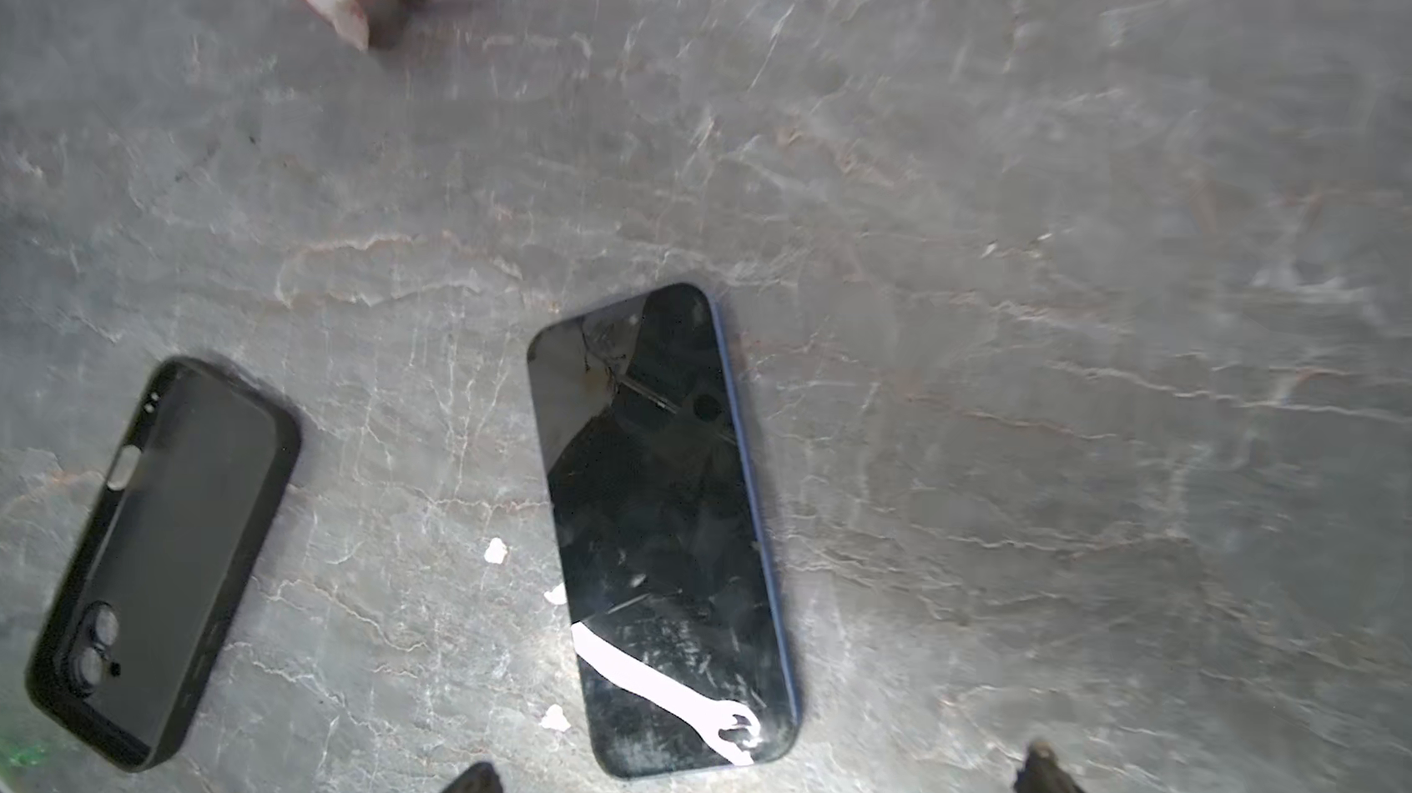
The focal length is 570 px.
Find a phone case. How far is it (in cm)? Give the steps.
Position in the image: (181, 516)
Endpoints: (88, 743), (237, 378)
Span in pixels = √((237 - 88)² + (743 - 378)²) = 394 px
Real span ≈ 15.7 cm
Depth = focal length × real span / span in pixels = 570 × 15.7 / 394 = 22.7 cm
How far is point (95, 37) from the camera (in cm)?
26.7
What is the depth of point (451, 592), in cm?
21.0
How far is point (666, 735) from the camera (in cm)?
18.6
